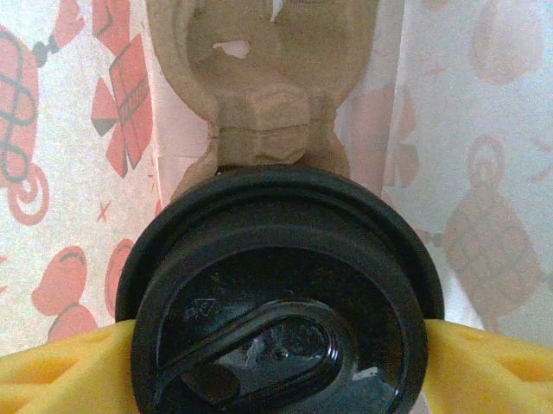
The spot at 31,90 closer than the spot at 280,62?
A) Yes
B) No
A

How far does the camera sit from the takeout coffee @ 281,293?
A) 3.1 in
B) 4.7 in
A

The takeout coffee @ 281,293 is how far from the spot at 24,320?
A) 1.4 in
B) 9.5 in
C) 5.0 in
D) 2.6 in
D

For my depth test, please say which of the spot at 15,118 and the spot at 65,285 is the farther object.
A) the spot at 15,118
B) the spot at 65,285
B

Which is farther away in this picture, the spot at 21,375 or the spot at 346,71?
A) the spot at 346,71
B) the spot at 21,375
A

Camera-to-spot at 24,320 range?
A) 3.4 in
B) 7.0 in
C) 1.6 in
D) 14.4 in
A

